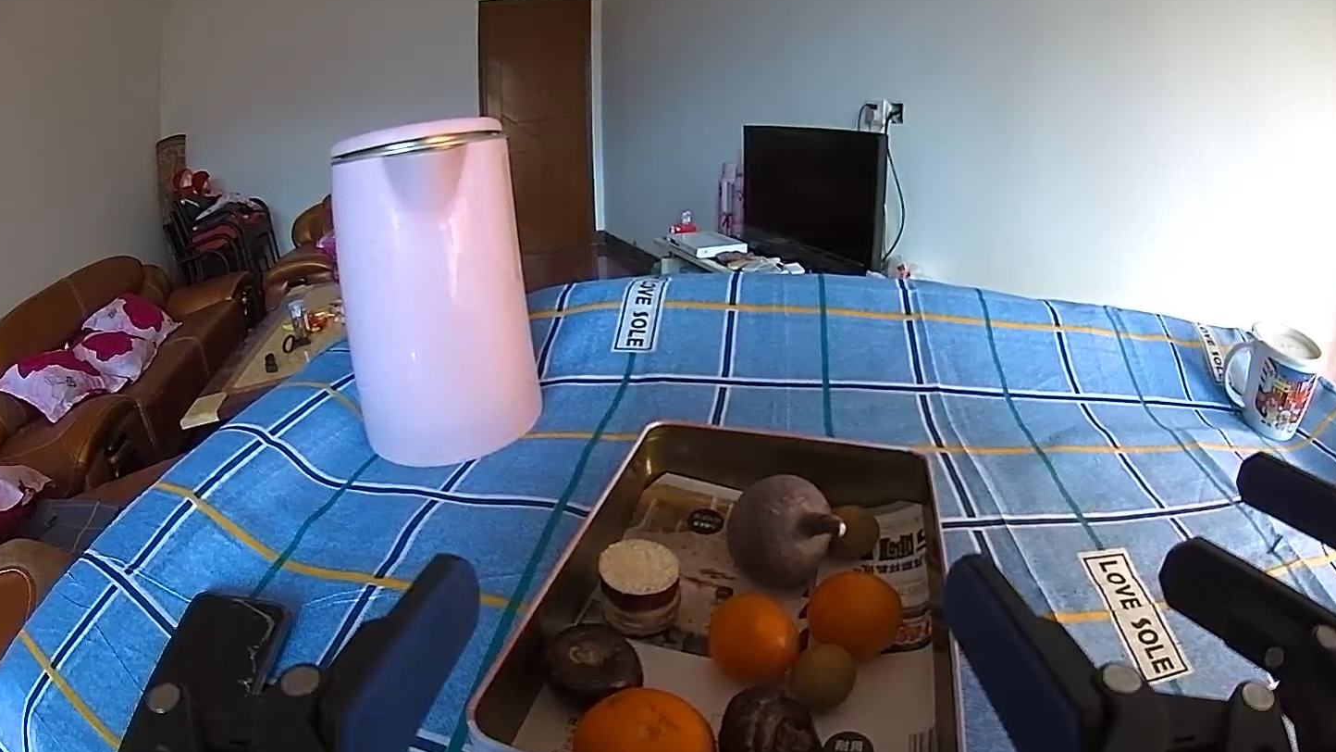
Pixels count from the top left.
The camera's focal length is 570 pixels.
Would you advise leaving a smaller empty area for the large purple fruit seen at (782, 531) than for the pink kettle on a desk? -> yes
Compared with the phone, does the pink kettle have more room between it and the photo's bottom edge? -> yes
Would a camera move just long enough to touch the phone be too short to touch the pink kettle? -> yes
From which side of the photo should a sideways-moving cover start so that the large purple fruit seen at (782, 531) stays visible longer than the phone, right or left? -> left
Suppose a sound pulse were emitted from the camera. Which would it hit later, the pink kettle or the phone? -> the pink kettle
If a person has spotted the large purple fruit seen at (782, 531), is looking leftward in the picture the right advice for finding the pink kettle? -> yes
